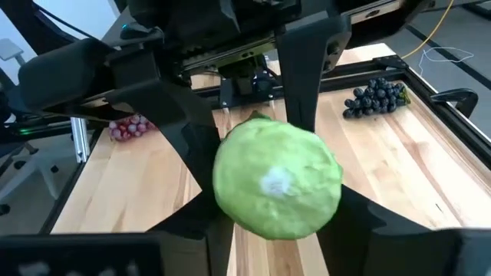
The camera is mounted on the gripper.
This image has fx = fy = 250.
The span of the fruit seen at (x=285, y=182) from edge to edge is 0.040 m.
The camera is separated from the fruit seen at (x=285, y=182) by 0.070 m.
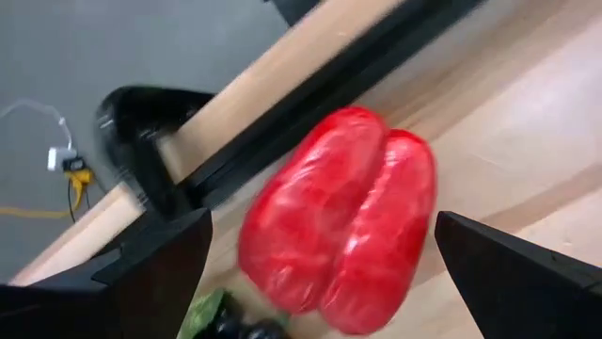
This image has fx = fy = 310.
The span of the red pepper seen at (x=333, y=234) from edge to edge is 0.064 m.
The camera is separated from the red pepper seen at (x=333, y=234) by 0.113 m.
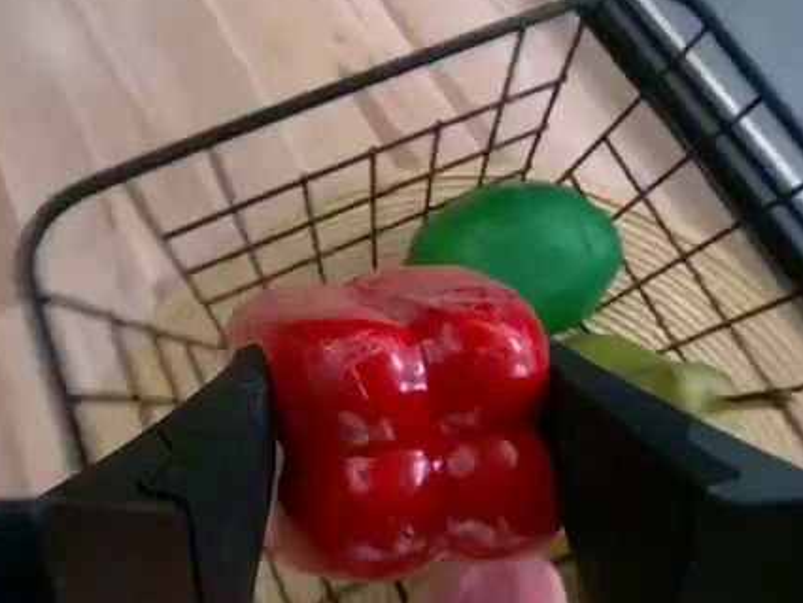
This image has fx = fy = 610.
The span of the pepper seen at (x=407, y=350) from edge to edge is 0.040 m.
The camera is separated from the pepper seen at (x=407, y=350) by 0.087 m.
